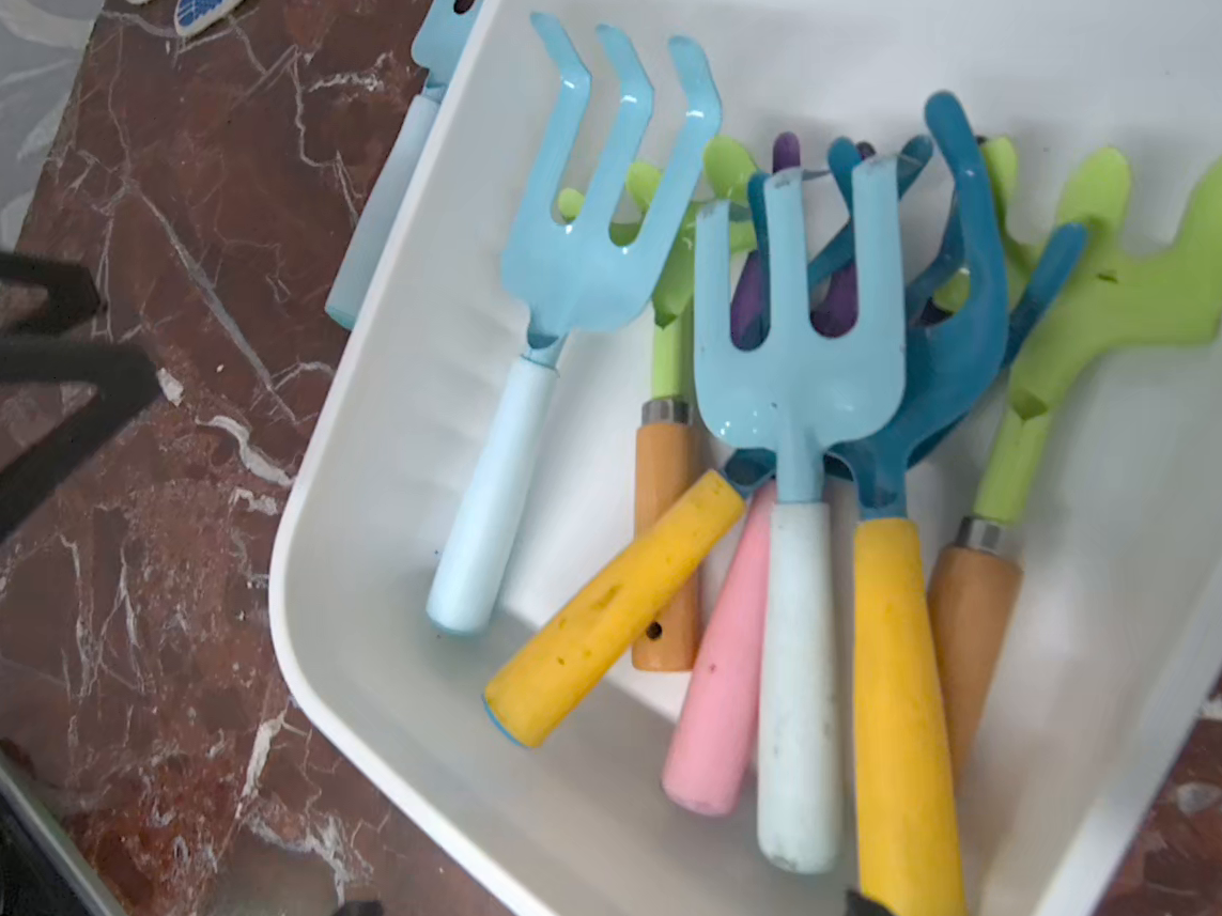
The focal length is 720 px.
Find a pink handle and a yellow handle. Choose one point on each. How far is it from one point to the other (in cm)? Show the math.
Pink handle: at (717, 717), depth ≈ 22.6 cm
Yellow handle: at (910, 859), depth ≈ 17.9 cm
Gap in the image plane ≈ 4.6 cm
Depth gap = 22.6 - 17.9 = 4.7 cm
Total distance = sqrt(gap in the image plane^2 + depth gap^2) = sqrt(4.6^2 + 4.7^2) = 6.6 cm
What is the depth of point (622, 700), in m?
0.264
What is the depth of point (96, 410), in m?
0.199
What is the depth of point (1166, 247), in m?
0.210
